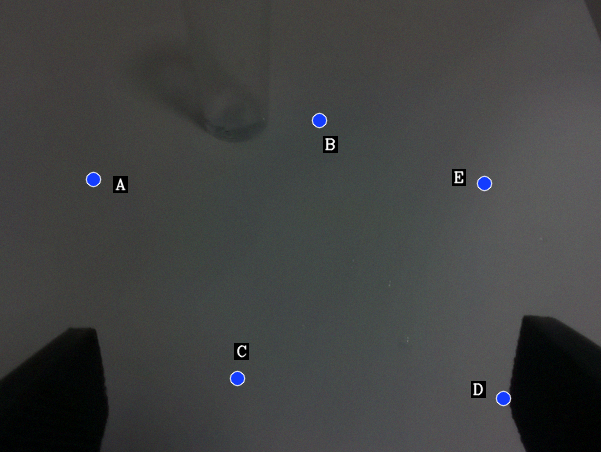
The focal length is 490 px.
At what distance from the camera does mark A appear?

17.2 inches.

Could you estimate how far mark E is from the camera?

18.9 inches.

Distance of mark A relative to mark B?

9.1 inches.

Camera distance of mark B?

20.2 inches.

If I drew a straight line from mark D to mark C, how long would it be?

7.4 inches.

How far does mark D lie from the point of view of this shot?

13.8 inches.

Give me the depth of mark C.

13.5 inches.

